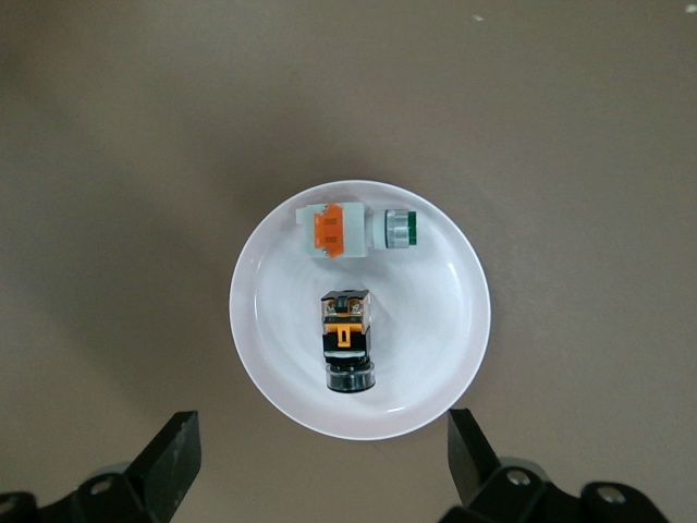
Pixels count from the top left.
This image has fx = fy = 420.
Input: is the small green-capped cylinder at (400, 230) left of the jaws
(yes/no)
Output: No.
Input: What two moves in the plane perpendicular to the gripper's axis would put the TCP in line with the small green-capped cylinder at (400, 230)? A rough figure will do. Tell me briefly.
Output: The gripper should go 4 centimeters right and 7 centimeters up.
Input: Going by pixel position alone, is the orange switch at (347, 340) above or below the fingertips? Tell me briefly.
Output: The orange switch at (347, 340) appears above the fingertips in the image.
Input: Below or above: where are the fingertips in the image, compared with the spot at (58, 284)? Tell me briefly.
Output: The fingertips appear below the spot at (58, 284) in the image.
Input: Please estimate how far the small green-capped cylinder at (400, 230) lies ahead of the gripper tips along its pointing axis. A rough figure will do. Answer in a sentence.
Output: The along-axis distance from the fingertips to the small green-capped cylinder at (400, 230) works out to 12 centimeters.
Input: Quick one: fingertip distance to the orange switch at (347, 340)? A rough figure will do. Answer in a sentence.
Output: Measured from the fingertips, the orange switch at (347, 340) is 12 centimeters away.
